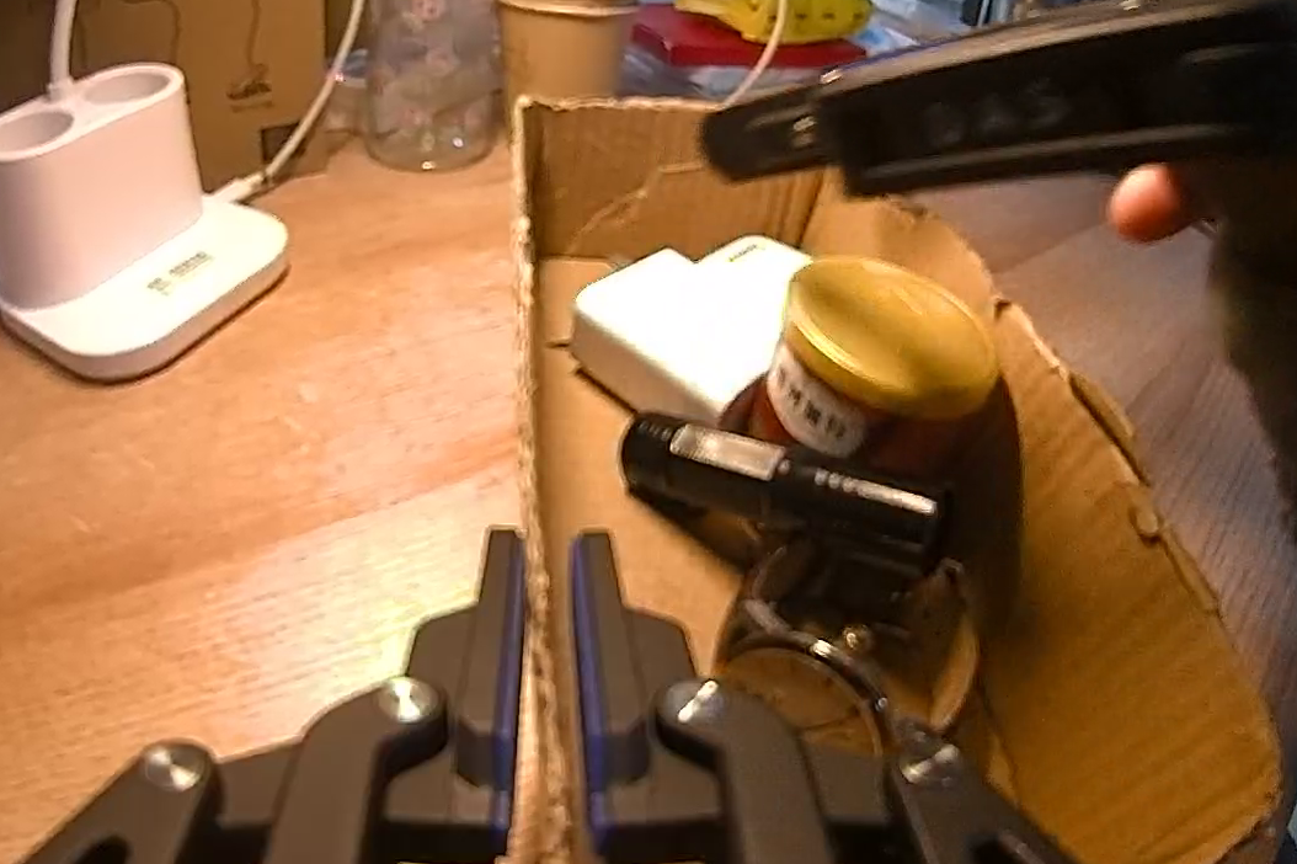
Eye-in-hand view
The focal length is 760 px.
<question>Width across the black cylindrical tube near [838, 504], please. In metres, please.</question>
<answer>0.019 m</answer>
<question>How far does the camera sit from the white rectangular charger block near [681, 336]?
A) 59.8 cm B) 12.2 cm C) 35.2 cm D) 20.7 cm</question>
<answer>D) 20.7 cm</answer>
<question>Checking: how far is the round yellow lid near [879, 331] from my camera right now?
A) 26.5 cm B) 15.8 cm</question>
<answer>B) 15.8 cm</answer>
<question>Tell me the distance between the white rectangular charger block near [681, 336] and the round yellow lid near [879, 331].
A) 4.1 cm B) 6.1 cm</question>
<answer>B) 6.1 cm</answer>
